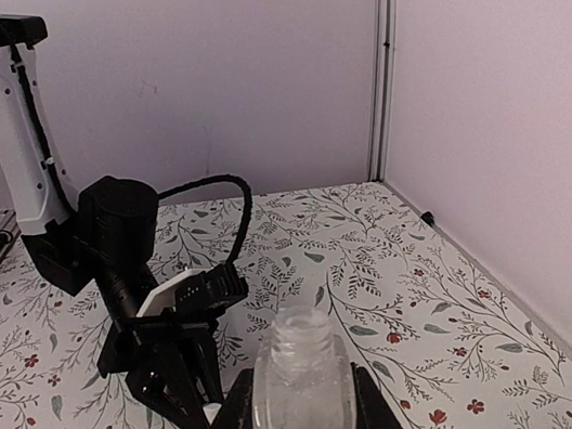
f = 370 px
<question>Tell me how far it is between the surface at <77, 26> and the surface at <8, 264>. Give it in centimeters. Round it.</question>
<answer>Approximately 42 cm</answer>
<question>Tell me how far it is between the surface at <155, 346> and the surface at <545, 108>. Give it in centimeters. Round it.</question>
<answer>Approximately 47 cm</answer>
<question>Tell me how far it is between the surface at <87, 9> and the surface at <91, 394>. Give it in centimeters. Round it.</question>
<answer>Approximately 60 cm</answer>
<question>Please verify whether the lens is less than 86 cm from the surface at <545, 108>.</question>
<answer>Yep</answer>
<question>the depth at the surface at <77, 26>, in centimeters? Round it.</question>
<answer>Approximately 53 cm</answer>
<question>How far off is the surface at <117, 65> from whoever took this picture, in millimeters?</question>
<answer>Approximately 579 mm</answer>
